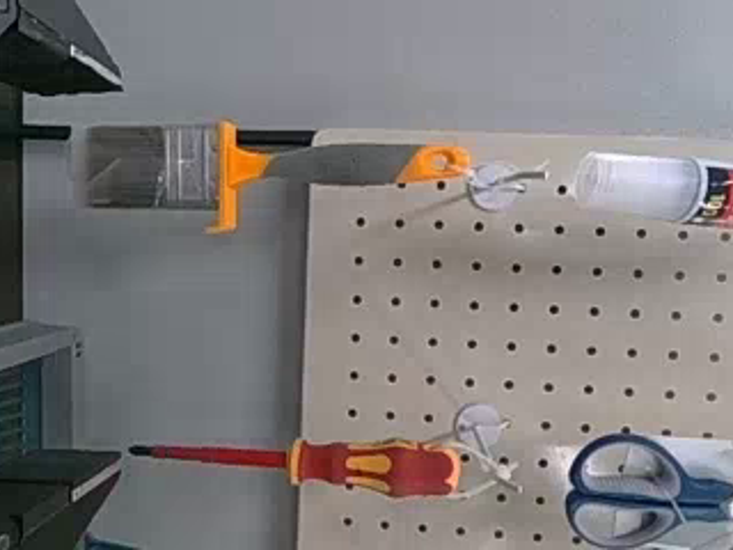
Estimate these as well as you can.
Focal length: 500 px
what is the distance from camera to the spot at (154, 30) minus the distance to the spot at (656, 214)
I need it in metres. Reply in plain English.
About 0.145 m.
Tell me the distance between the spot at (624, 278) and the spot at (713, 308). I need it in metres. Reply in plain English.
Estimated: 0.067 m.
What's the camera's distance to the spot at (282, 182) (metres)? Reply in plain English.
Its depth is about 0.405 m.
